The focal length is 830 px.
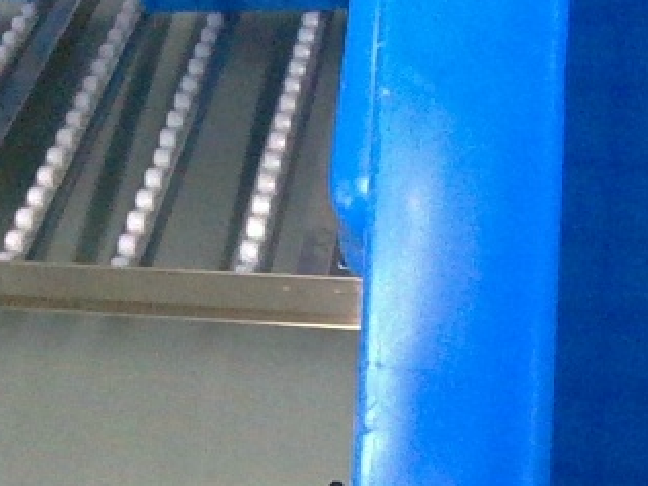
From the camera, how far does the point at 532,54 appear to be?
7.3 centimetres

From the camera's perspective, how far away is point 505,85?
0.236ft

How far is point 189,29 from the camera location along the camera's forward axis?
1241mm

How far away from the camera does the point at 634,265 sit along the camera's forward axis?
0.22m

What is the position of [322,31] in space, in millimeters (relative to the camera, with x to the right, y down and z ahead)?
(-1, -290, 1184)

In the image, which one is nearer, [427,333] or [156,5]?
[427,333]

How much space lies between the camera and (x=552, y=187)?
0.07 metres

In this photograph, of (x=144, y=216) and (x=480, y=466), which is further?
(x=144, y=216)

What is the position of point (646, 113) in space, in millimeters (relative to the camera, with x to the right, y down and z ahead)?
(90, -36, 232)

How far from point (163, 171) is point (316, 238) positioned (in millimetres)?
225

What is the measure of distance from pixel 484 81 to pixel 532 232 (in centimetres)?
1.4

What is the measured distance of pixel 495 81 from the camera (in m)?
0.07

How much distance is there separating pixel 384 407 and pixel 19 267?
929 millimetres

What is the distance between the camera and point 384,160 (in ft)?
0.23

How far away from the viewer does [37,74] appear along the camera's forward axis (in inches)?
46.55
